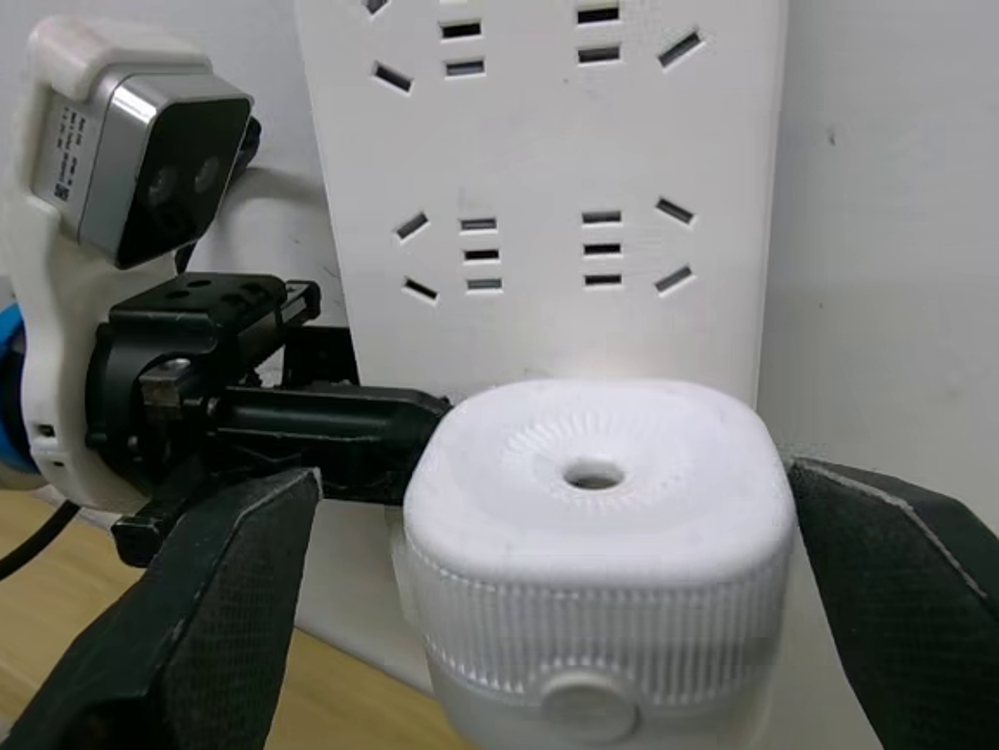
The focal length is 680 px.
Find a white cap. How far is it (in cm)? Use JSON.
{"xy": [601, 527], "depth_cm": 8.7}
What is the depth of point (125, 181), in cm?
12.7
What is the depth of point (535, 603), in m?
0.083
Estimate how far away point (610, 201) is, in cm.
12.3
